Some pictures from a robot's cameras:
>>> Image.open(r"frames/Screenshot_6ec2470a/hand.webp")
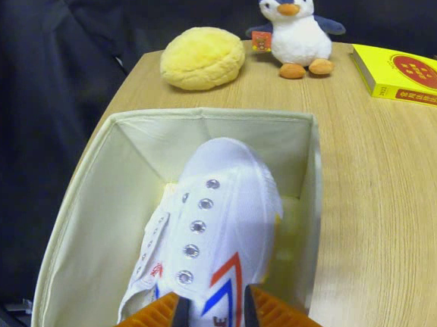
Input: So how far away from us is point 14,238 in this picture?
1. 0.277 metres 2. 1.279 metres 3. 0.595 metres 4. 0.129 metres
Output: 3
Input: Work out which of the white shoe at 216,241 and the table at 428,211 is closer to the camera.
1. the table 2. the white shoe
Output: 2
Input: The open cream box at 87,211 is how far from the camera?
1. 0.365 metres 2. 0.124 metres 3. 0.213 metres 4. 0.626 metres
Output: 3
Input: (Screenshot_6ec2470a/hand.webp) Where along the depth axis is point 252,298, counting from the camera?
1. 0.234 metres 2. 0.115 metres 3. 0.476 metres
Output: 2
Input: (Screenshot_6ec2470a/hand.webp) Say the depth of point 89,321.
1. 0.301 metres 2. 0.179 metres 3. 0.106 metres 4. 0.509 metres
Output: 2
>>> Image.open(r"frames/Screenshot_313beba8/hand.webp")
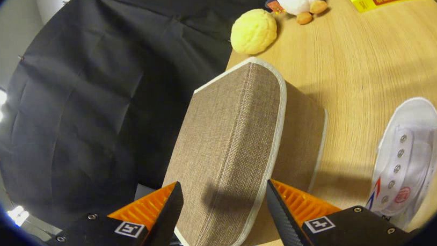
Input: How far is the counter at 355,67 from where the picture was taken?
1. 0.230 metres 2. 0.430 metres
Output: 1
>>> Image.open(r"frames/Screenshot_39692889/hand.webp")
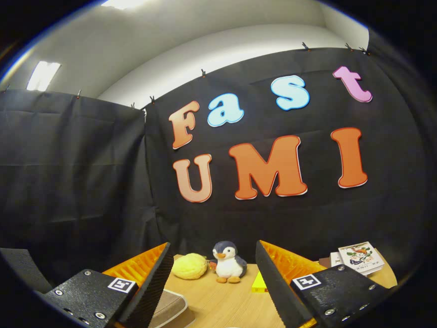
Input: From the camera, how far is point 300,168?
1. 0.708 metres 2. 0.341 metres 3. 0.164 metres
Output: 1
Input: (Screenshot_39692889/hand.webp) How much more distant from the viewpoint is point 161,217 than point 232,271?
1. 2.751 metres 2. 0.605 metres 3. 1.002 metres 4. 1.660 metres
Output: 2
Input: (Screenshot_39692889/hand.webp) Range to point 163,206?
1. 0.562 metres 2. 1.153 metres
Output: 2
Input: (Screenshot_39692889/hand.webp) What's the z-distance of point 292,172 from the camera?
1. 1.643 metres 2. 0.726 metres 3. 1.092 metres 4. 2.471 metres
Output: 2
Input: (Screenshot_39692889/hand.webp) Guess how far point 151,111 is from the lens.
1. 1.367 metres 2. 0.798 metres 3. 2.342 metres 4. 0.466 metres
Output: 1
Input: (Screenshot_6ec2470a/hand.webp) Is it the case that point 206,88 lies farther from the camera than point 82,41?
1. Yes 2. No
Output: 2
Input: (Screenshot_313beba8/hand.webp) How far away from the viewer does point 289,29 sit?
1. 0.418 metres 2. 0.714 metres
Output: 1
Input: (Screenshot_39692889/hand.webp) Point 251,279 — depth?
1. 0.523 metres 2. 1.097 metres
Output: 1
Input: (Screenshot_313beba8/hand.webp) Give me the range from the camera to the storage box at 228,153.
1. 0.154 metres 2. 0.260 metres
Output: 1
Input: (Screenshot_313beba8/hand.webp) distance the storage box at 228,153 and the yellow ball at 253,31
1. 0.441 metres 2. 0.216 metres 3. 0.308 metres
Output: 1
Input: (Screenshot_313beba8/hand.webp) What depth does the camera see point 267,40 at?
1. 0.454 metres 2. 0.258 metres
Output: 1
